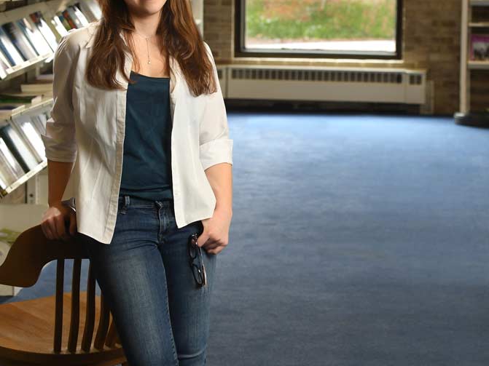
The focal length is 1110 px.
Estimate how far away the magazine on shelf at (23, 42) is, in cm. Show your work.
Edge pixels: (9, 22), (26, 61)
Actual size ≈ 21.2 cm
Size in pixels = √((26 - 9)² + (61 - 22)²) = 43 px
Distance from the camera = focal length · actual size / size in pixels = 1110 · 21.2 / 43 = 547.3 cm
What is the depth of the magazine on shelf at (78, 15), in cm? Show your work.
Edge pixels: (71, 5), (83, 27)
Actual size ≈ 14.6 cm
Size in pixels = √((83 - 71)² + (27 - 5)²) = 25 px
Distance from the camera = focal length · actual size / size in pixels = 1110 · 14.6 / 25 = 648.2 cm
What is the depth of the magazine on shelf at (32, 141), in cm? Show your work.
Edge pixels: (20, 120), (45, 160)
Actual size ≈ 24.3 cm
Size in pixels = √((45 - 20)² + (160 - 120)²) = 47 px
Distance from the camera = focal length · actual size / size in pixels = 1110 · 24.3 / 47 = 573.9 cm
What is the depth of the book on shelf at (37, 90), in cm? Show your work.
Edge pixels: (20, 90), (52, 89)
Actual size ≈ 16.9 cm
Size in pixels = √((52 - 20)² + (90 - 89)²) = 32 px
Distance from the camera = focal length · actual size / size in pixels = 1110 · 16.9 / 32 = 586.2 cm
